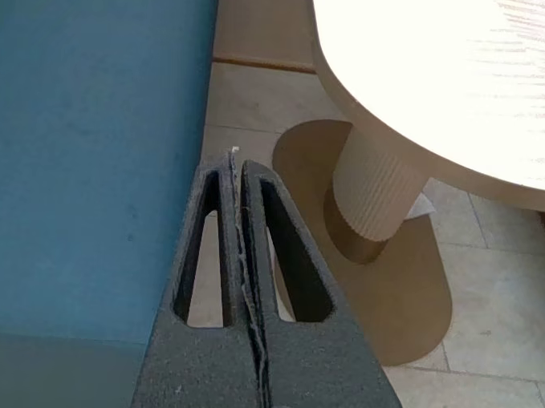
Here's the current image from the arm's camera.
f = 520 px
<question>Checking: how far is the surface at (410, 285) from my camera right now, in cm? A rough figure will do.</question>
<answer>I'd say 122 cm.</answer>
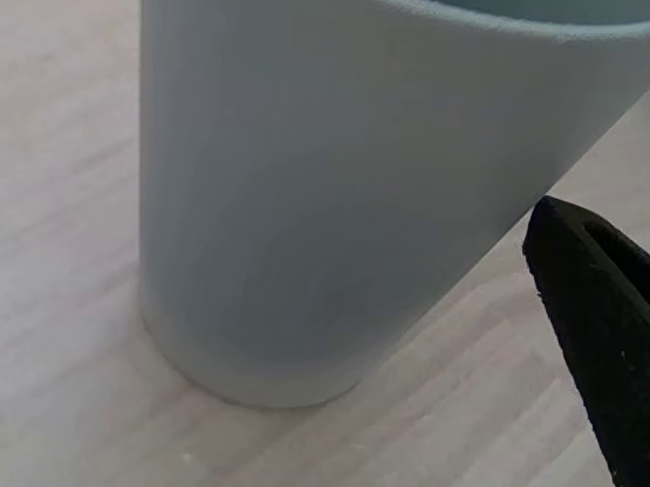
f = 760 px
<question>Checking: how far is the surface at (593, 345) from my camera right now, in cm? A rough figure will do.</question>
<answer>I'd say 12 cm.</answer>
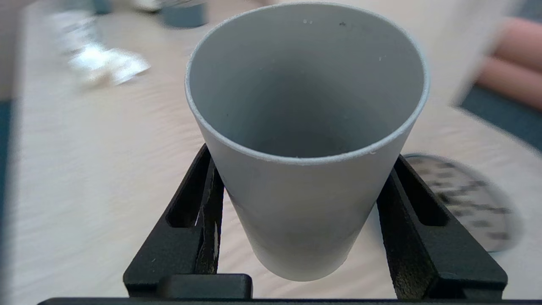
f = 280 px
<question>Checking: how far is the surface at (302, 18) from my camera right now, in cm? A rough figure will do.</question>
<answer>I'd say 11 cm.</answer>
